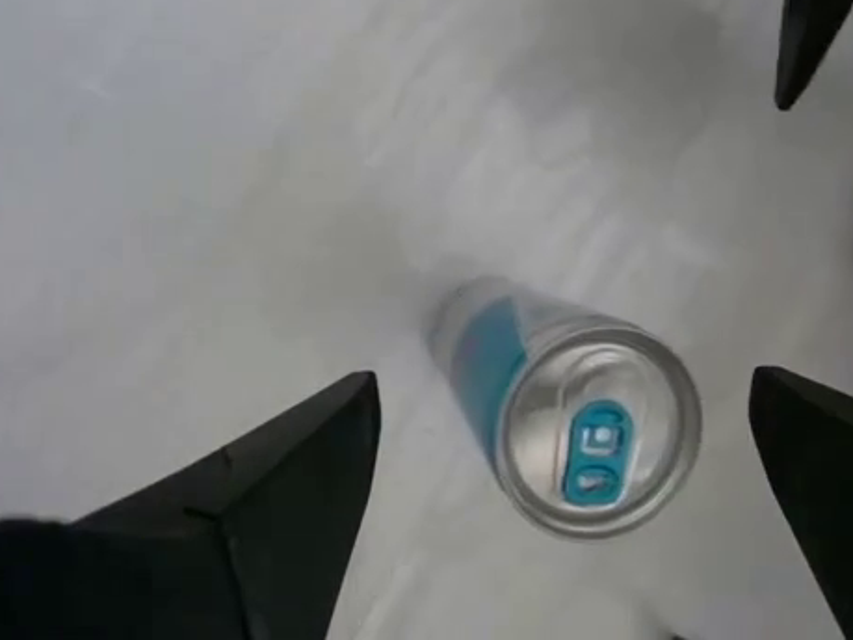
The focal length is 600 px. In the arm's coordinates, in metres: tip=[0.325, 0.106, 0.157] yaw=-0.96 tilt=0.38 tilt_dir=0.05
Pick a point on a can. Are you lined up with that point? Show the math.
Can: at (577, 395)
Where the gripper would land: (517, 379)
Offset right in the image ≈ 0.014 m
Offset up in the image ≈ -0.005 m
Image right, in the arm's axes = (cos(yaw), sin(yaw)) = (cos(-0.96), sin(-0.96)) = (0.574, -0.819)
Image up, in the arm's axes = (-sin(yaw), cos(yaw)) = (0.819, 0.574)
Move = offset right × image right + offset up × image up = 0.014 × (0.574, -0.819) + (-0.005) × (0.819, 0.574) = (0.004, -0.014) m
Goal = tip + move = (0.325, 0.106) + (0.004, -0.014) = (0.329, 0.092) m
Length of the move = √(0.004² + (-0.014)²) = 0.015 m
Lined up (within 0.02 m)? 0.015 < 0.02, so yes
